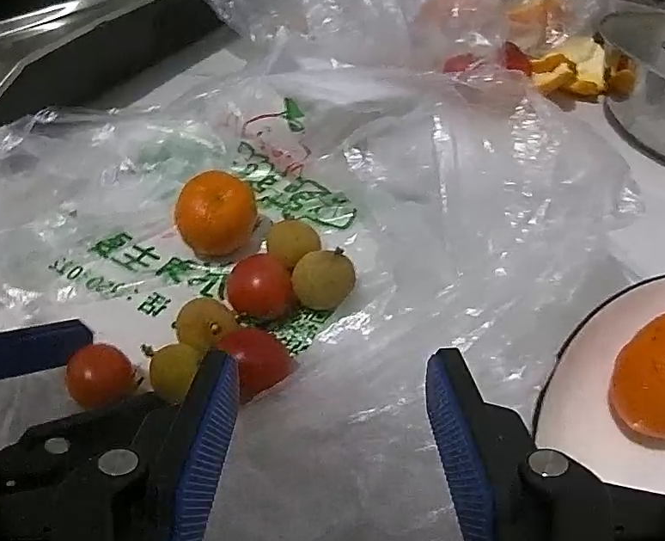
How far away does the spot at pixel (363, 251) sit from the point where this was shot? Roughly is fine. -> About 24 centimetres from the camera.
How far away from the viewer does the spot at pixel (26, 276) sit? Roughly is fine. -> I'd say 25 centimetres.
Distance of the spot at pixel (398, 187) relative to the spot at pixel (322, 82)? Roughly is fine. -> Around 8 centimetres, point to point.
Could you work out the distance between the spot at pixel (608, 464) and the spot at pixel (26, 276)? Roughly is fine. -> It's about 28 centimetres.
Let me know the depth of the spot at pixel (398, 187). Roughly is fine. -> 24 centimetres, roughly.
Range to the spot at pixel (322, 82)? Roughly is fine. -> Estimated at 28 centimetres.
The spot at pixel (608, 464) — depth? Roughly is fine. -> About 15 centimetres from the camera.
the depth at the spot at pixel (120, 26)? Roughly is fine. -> I'd estimate 37 centimetres.
